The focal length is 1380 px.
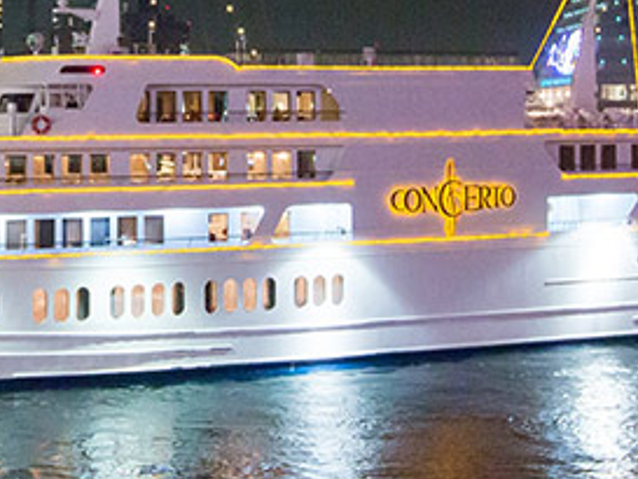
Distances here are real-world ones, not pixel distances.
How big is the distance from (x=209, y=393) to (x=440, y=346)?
5.32 metres

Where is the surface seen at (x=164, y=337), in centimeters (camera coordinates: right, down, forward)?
(-278, 176, 2483)

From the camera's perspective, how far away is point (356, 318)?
26.6m

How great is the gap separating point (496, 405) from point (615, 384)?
3.22 metres

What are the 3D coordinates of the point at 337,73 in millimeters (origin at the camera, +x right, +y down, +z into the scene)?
(336, -3206, 26815)

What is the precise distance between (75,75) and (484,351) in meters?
9.94

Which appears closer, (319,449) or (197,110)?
(319,449)

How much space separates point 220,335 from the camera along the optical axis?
25.3m

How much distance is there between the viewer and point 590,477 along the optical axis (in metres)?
20.8

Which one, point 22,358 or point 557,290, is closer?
point 22,358

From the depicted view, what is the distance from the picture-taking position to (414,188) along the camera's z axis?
27162 mm

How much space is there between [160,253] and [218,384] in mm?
2668

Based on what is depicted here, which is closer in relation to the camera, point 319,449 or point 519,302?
point 319,449

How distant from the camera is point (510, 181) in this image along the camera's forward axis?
2806cm

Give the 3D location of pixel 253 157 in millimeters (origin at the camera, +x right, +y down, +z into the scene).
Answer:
(-1256, -1545, 26181)

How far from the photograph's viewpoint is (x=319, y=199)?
26.4 metres

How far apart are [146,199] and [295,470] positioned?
21.4 feet

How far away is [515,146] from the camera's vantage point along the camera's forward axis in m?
28.2

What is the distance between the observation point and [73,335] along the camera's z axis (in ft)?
78.9

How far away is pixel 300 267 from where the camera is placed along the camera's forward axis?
2595 cm

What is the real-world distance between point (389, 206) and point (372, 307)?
1.94 m
